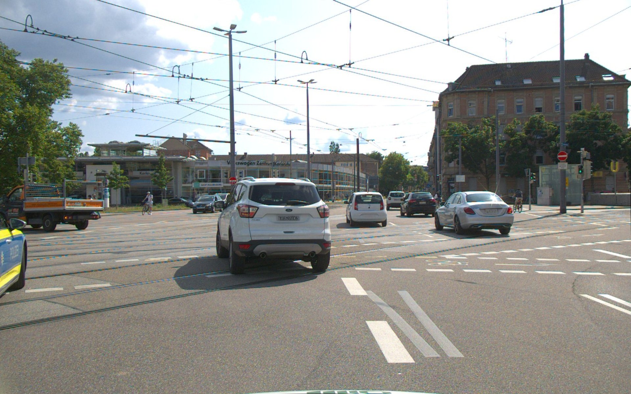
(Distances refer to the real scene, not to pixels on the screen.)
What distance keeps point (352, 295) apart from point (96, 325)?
342 centimetres

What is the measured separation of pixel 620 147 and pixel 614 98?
1276cm

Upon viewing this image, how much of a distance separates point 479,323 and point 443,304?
1129 mm

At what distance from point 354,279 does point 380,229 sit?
39.9ft

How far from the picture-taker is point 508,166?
7573 centimetres

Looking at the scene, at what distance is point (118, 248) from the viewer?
14.7m

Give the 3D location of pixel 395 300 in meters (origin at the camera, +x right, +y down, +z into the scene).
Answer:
(1.03, 1.41, 7.32)

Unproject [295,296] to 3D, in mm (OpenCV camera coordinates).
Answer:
(-354, 1392, 7535)

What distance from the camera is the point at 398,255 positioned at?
12.1 m

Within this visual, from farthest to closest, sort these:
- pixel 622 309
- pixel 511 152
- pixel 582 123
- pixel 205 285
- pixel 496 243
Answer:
pixel 511 152, pixel 582 123, pixel 496 243, pixel 205 285, pixel 622 309

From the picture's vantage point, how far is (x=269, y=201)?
8.71m

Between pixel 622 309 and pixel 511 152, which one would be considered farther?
pixel 511 152

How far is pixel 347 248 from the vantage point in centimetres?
1408

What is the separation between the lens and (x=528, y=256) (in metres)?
12.1

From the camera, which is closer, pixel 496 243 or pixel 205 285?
pixel 205 285

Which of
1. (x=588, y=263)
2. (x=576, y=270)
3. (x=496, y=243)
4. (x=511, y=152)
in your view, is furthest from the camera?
(x=511, y=152)

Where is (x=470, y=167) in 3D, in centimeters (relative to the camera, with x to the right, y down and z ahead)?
(1979, -334, 7031)

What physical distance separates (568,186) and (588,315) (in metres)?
53.9

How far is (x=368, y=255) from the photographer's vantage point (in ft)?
40.3

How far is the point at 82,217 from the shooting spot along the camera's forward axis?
22.0 meters

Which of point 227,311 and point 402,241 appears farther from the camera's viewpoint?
point 402,241

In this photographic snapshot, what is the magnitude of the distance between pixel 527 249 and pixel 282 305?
8789mm

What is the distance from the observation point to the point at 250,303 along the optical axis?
23.6ft
